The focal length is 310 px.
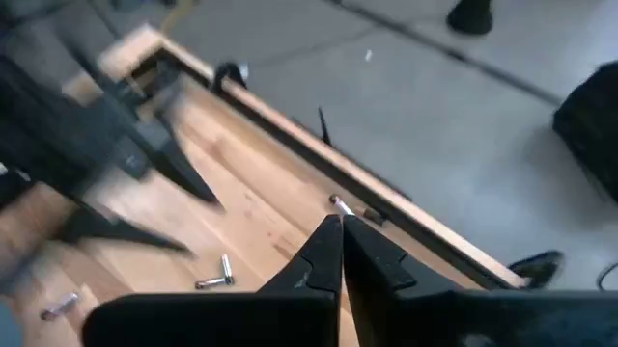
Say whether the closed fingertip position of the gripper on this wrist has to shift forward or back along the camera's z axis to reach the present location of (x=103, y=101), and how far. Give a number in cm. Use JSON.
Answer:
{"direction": "forward", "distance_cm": 8.9}

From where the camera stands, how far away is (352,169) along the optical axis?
50.9cm

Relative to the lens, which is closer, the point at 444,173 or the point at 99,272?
the point at 99,272

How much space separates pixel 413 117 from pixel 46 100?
5.151ft

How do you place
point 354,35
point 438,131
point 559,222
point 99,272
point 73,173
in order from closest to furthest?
point 73,173
point 99,272
point 559,222
point 438,131
point 354,35

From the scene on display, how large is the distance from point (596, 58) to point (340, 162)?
1972 millimetres

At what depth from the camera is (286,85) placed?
1.776 meters

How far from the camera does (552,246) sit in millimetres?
1248

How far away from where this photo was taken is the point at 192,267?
46.7 cm

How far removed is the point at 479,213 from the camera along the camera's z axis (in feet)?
4.382

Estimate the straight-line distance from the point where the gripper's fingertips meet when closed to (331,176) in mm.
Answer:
402

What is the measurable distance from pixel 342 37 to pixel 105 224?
1.939m

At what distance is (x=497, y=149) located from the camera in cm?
146.9

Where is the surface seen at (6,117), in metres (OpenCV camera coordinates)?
(-0.191, -0.036, 0.193)

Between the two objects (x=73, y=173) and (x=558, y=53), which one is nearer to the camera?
(x=73, y=173)

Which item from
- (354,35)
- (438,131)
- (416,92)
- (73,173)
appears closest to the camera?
(73,173)

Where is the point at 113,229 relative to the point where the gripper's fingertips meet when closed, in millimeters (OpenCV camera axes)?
(-153, 21, 112)

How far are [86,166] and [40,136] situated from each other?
31mm

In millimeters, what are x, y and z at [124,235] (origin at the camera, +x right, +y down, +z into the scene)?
(-139, 44, 227)

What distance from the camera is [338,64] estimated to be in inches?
71.54

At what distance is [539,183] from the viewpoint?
137.6cm

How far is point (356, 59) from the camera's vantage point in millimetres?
1820

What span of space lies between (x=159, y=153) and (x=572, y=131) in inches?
67.08

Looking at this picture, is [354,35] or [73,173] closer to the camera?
[73,173]

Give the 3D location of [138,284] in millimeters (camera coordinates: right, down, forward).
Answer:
(-261, 163, 461)

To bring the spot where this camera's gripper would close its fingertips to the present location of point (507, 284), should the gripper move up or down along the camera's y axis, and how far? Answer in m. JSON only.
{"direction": "down", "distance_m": 0.125}
